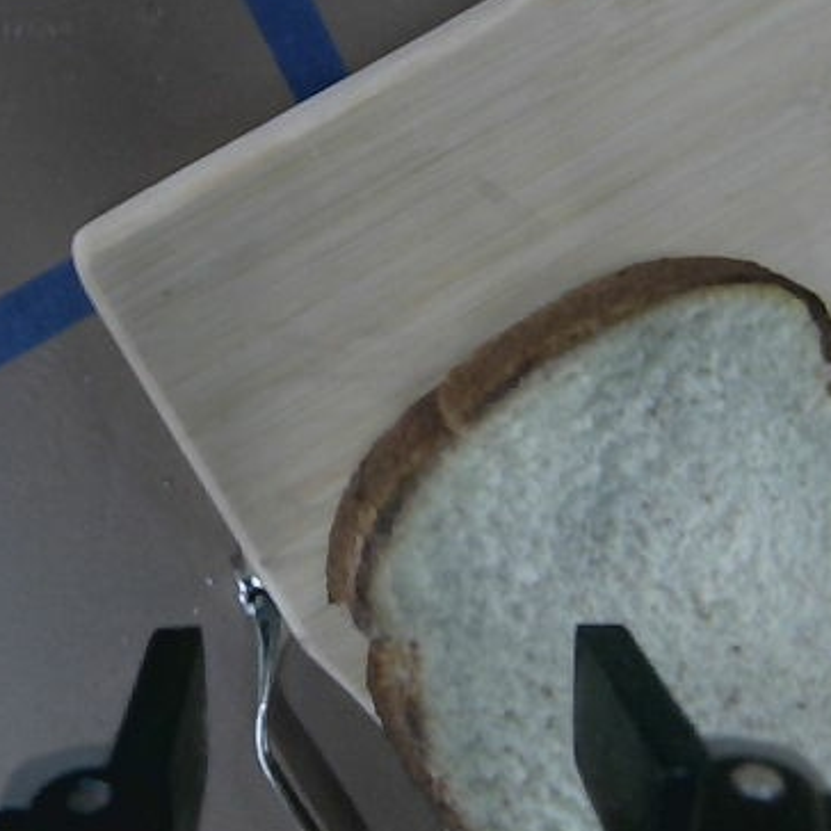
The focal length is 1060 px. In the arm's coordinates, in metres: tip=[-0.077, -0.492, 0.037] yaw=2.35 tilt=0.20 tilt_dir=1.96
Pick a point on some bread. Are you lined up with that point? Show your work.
Bread: pixel (660, 460)
Where the gripper would land: (373, 658)
Gap right in the picture ≈ 0.048 m
Gap up in the picture ≈ 0.030 m
Picture right, in the arm's axes = (cos(yaw), sin(yaw)) = (cos(2.35), sin(2.35)) = (-0.703, 0.711)
Picture up, in the arm's axes = (-sin(yaw), cos(yaw)) = (-0.711, -0.703)
Move = gap right * picture right + gap up * picture up = 0.048 * (-0.703, 0.711) + 0.030 * (-0.711, -0.703) = (-0.055, 0.013) m
Target = tip + move = (-0.077, -0.492) + (-0.055, 0.013) = (-0.132, -0.479) m
Distance to move = sqrt((-0.055)^2 + 0.013^2) = 0.057 m
Lined up (within 0.02 m)? 0.057 >= 0.02, so no
